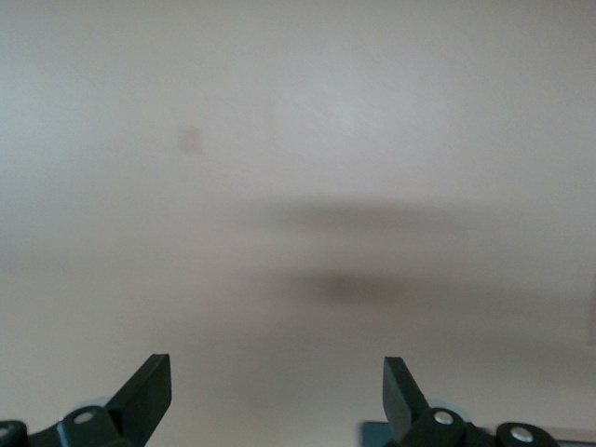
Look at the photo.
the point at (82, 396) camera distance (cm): 51
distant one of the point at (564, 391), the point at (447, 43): point at (564, 391)
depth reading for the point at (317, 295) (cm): 44
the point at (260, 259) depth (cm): 44
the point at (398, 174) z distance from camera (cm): 40
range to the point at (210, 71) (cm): 40
